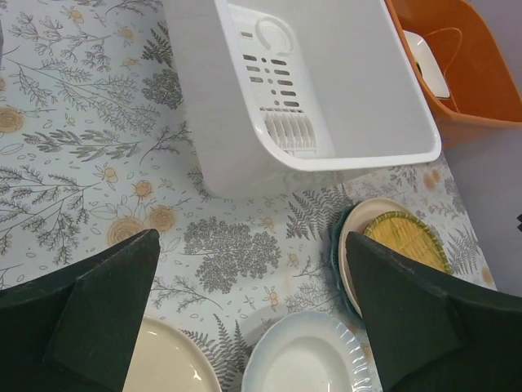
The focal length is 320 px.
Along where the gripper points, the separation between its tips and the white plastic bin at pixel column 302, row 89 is 37.8 cm.
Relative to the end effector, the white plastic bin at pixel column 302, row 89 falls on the right.
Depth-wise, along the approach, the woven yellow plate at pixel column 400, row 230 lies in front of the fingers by 18.6 cm.
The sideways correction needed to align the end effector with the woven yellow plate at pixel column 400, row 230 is 21.6 cm right.
